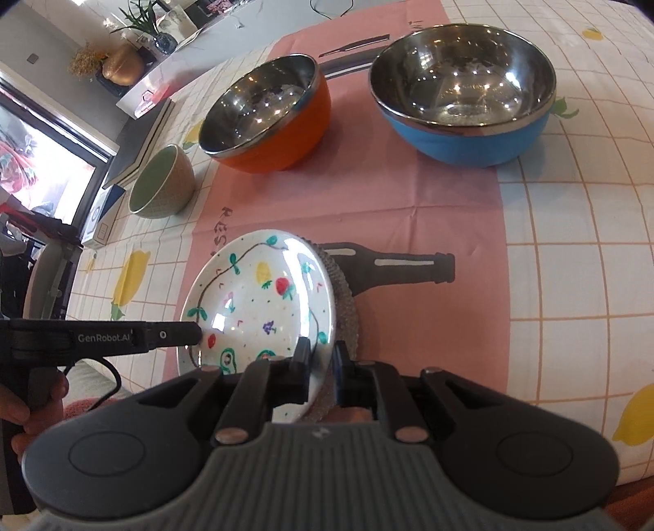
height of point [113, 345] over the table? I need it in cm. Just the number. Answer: 11.6
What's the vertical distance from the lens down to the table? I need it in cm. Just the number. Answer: 18.8
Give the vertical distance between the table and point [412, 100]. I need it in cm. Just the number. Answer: 4.4
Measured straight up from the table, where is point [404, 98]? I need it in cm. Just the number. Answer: 4.8
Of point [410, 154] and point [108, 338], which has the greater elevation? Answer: point [108, 338]
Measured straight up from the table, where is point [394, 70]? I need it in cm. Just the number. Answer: 5.9
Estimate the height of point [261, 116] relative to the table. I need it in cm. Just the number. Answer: 4.2
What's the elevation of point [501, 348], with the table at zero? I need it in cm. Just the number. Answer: 0.0
